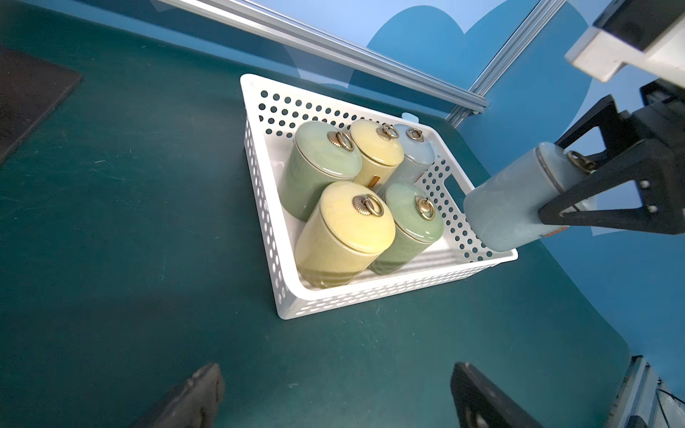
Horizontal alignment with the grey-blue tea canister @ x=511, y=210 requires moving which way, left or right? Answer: Right
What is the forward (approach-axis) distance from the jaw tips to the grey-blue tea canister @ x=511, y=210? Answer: Roughly 6.1 inches
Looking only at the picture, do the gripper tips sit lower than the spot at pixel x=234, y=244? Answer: Yes
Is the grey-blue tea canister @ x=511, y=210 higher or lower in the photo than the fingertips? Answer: Higher
